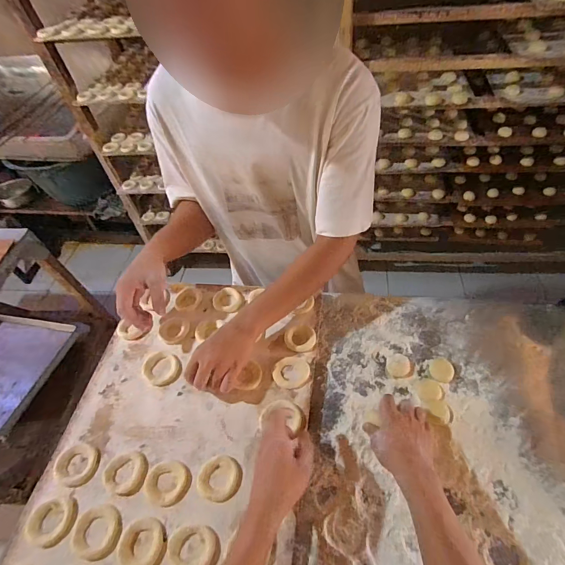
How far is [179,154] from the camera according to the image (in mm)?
710

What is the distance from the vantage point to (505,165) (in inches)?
55.79

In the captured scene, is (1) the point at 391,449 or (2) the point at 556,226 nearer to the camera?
(1) the point at 391,449

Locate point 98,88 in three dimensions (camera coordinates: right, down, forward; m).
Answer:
(-0.718, -0.760, 1.465)

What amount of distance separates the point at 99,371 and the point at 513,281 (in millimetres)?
1864

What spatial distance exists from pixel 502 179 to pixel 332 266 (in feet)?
4.047

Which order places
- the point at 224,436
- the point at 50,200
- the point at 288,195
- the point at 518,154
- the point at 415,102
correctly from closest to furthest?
1. the point at 224,436
2. the point at 288,195
3. the point at 415,102
4. the point at 518,154
5. the point at 50,200

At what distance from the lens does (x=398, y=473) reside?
439 mm

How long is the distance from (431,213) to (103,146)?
4.843 ft

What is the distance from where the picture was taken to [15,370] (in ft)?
5.330

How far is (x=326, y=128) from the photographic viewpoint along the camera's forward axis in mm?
574

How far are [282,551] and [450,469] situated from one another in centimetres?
28.1

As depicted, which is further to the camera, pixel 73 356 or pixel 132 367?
pixel 73 356

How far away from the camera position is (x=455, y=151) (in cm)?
133.8

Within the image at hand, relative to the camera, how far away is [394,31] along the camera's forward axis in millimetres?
1401

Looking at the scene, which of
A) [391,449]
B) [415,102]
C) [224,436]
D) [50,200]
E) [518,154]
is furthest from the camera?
[50,200]

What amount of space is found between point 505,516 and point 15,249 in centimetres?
164.8

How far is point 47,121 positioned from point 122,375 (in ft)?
5.847

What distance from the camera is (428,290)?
1951mm

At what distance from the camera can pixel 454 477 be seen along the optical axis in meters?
0.512

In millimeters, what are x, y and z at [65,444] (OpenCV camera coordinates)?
(-366, 277, 609)

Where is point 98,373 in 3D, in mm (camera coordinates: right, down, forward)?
(-353, 178, 692)
